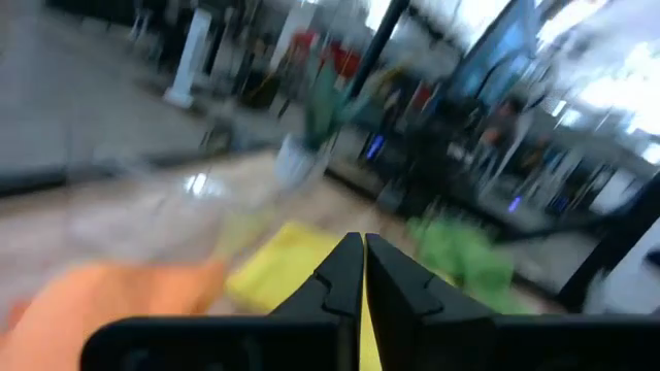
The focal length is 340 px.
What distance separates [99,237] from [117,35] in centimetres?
372.3

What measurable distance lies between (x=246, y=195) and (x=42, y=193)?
0.643 ft

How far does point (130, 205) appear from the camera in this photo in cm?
31.9

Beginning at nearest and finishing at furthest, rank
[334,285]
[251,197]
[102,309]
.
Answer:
1. [334,285]
2. [102,309]
3. [251,197]

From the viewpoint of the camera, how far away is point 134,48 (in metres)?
3.154

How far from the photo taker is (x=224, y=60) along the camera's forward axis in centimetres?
304.6

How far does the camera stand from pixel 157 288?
21.2cm

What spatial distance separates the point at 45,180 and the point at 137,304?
0.652ft

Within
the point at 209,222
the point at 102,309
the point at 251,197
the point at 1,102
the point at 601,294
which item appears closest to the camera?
the point at 102,309

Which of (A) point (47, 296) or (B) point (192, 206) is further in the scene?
(B) point (192, 206)

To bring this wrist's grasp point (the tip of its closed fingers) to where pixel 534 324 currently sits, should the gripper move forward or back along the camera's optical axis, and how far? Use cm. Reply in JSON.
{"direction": "back", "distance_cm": 7.5}

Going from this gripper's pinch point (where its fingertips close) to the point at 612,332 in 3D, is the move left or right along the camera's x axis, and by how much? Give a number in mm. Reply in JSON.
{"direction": "right", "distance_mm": 19}

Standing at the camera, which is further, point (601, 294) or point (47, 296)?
point (601, 294)

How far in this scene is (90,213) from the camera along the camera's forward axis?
290mm

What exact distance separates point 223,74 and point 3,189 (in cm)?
310.0

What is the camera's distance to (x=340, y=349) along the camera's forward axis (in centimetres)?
3.6

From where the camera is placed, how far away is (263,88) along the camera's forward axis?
311.8 cm

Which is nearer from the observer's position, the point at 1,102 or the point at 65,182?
the point at 65,182

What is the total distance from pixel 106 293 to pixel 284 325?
198mm

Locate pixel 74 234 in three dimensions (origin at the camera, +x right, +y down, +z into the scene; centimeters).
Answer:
(-20.8, 3.7, 26.6)

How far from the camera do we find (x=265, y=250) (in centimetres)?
34.2

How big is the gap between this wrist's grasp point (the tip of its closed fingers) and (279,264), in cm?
23.9

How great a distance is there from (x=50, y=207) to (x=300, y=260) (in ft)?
0.738

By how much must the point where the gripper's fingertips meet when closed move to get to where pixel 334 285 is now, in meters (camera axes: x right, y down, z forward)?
(-0.010, 0.001, -0.040)

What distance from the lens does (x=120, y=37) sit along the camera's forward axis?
3.140 metres

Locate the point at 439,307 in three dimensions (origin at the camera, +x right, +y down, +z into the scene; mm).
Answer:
(19, 22, 60)

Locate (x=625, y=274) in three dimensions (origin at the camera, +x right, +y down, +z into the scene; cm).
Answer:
(55.4, 16.3, 62.5)
